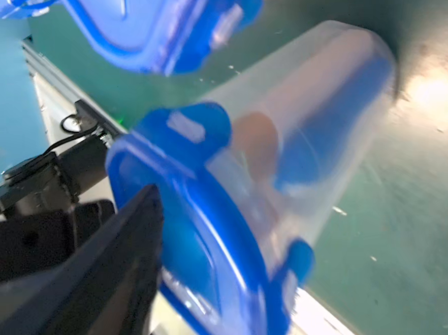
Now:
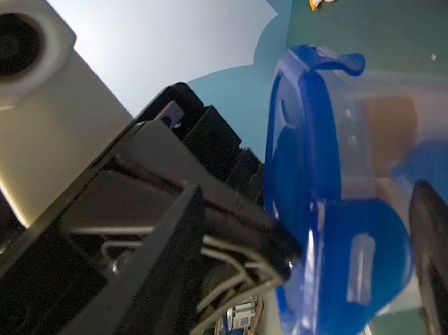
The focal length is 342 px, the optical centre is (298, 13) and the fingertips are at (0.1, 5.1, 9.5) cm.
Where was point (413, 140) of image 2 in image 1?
[278, 148]
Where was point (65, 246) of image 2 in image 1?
out of view
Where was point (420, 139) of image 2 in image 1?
[282, 144]
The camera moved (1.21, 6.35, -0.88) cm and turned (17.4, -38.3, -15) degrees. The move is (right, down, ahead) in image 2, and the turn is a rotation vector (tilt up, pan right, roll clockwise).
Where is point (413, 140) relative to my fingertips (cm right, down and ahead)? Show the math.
Match in image 1: (278, 148)
Lens distortion: small
Corrected for the turn = (278, 148) rotated by (-17.4, 38.3, 15) degrees = (487, 359)
Parallax in y = 359 − 140 = 219 px
Pixels from centre = 359 − 13 = 346 px
Depth = (focal length × move down − pixels from centre × move ahead) ÷ parallax = (342 × 6.35 − 346 × (-0.88)) ÷ 219 = (2171.7 − (-304.48)) ÷ 219 = 2476.18 ÷ 219 = 11.3 cm
Right of the camera ≈ 3.8 cm
Down from the camera ≈ 3.9 cm
From the fingertips = (right, down, depth) − fingertips = (3.8, 3.9, 11.3) − (0.1, 5.1, 9.5) = (3.7, -1.2, 1.8) cm
Between the fingers? no
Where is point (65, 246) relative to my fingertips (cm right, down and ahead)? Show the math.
Match in image 1: out of view, so can't triangulate
Depth ≈ 11.5 cm
Right of the camera ≈ -7.9 cm
Down from the camera ≈ 7.3 cm
From the fingertips = (right, down, depth) − fingertips = (-7.9, 7.3, 11.5) − (0.1, 5.1, 9.5) = (-8.0, 2.2, 2.0) cm
Between the fingers? no
